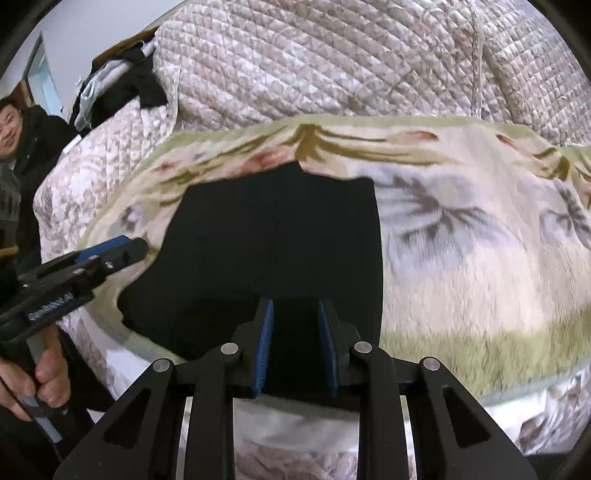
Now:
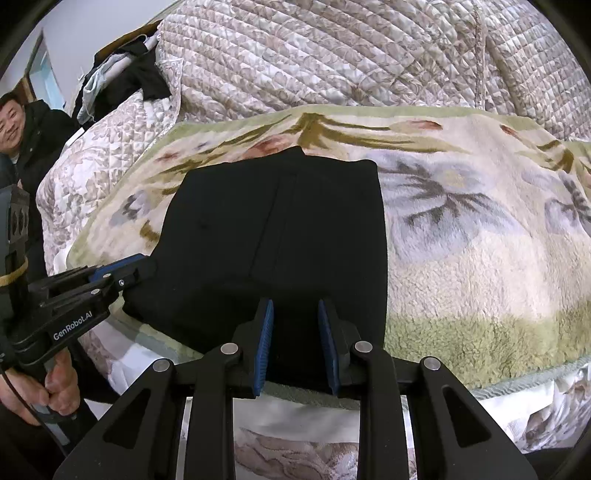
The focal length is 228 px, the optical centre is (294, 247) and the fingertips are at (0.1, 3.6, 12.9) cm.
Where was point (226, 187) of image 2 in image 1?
[223, 205]
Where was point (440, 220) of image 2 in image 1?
[436, 236]
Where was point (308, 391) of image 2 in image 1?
[306, 403]
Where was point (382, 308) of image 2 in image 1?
[376, 323]
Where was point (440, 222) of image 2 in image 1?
[435, 238]
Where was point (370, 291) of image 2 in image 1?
[365, 303]
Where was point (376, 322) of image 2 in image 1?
[372, 334]
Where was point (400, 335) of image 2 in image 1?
[395, 350]
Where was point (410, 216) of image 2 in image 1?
[405, 233]
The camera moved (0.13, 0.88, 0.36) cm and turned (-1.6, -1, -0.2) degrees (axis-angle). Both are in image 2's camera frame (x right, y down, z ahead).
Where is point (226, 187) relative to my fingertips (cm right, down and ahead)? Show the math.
Same point in image 1: (223, 205)
Lens distortion: small
Without the rotation = (223, 205) rotated by (1.6, 1, 0.2) degrees = (227, 198)
Shift in y = 198 - 187 = 11 px
Pixels from centre = 198 - 247 = -49 px
Depth = (focal length × move down - pixels from centre × move ahead) / shift = (228 × 0.88 - (-49) × 0.36) / 11 = (200.64 - (-17.64)) / 11 = 218.28 / 11 = 19.8 cm
Right of the camera ≈ -6.3 cm
Down from the camera ≈ -5.6 cm
Offset = (right, down, depth) - fingertips = (-6.3, -5.6, 19.8) - (0.1, 3.6, 12.9) = (-6.4, -9.2, 6.9) cm
Is that point where the fingertips would close? no
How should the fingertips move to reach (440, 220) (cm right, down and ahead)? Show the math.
Same point in image 1: (436, 236)
Lens distortion: too large to triangulate
Depth by eye ≈ 16.0 cm
Right of the camera ≈ 12.2 cm
Down from the camera ≈ -2.3 cm
Offset = (right, down, depth) - fingertips = (12.2, -2.3, 16.0) - (0.1, 3.6, 12.9) = (12.1, -5.9, 3.1) cm
Is that point where the fingertips would close? no
